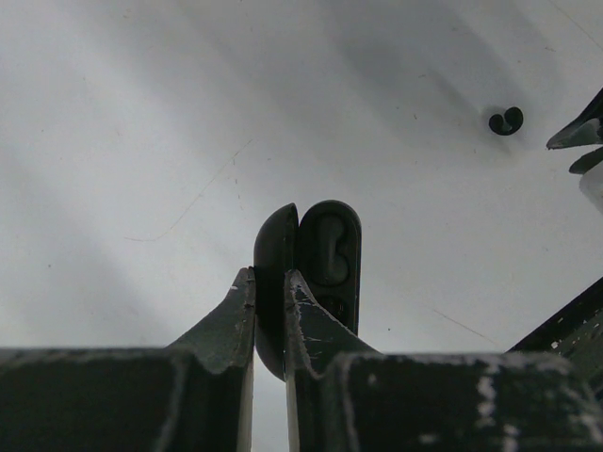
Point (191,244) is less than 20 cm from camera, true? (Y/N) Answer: N
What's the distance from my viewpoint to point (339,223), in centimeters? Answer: 15.3 cm
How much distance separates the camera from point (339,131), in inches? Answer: 15.3 in
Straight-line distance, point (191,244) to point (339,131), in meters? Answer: 0.184 m
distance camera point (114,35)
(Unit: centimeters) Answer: 40.3 cm
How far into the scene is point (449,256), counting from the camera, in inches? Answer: 15.2 in
